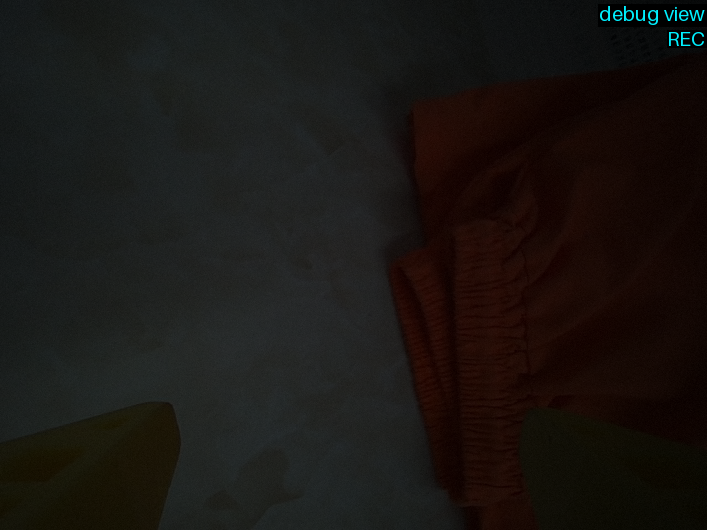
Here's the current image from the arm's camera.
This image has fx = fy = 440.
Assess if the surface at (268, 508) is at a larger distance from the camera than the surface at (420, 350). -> Nope
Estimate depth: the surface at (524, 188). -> 0.250m
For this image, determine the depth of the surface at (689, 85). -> 0.232m
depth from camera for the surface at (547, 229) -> 0.244m
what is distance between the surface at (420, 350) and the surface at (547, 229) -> 0.100m
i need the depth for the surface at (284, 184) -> 0.236m
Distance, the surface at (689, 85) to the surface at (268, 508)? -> 0.303m
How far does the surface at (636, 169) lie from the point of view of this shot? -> 0.241m
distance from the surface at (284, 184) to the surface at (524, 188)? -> 0.137m
